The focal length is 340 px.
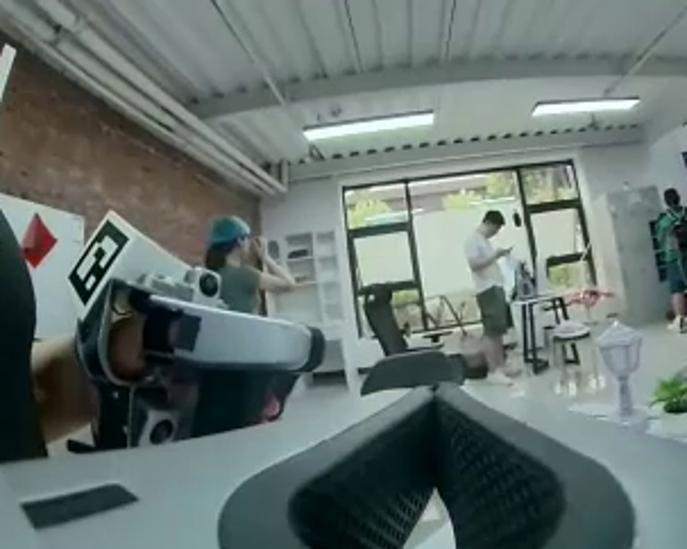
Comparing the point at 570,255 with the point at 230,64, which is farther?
the point at 570,255

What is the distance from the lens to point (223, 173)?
3.770 meters

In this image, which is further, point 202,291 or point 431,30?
point 431,30

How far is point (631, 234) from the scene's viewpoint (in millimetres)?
3224

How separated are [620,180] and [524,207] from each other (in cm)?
144.9

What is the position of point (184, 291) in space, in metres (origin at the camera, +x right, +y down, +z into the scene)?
(-0.108, 0.013, 0.237)

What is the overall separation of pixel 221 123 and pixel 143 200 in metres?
1.215

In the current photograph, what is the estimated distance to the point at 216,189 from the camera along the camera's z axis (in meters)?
3.687

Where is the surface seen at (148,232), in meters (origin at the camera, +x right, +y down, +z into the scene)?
(-1.512, -0.281, 2.594)

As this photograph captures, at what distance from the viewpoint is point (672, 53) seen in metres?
1.835

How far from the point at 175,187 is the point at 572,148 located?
15.397ft

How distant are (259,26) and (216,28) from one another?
0.967ft

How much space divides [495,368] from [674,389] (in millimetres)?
3039

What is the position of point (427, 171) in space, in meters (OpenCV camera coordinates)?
(1.065, -1.345, 4.230)

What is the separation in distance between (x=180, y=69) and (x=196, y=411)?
297.1 cm

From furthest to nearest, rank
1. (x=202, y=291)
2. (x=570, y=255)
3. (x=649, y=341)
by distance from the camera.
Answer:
(x=570, y=255)
(x=649, y=341)
(x=202, y=291)

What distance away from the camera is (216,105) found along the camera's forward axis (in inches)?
111.03

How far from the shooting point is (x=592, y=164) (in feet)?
11.817

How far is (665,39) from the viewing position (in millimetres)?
1688

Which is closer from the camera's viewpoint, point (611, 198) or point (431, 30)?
point (431, 30)

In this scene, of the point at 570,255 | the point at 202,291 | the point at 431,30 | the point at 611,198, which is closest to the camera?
the point at 202,291

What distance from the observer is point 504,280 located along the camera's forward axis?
10.036ft

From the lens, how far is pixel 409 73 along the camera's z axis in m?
2.512
